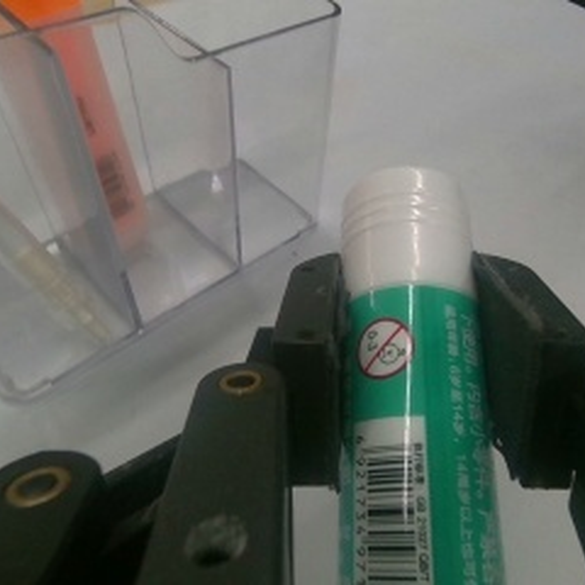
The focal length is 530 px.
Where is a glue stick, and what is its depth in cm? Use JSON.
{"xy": [420, 537], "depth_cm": 7.5}
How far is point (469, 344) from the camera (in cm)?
9.1
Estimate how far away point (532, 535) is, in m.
0.150
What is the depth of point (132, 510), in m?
0.067
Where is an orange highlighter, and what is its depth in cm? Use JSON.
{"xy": [71, 42], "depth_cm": 10.3}
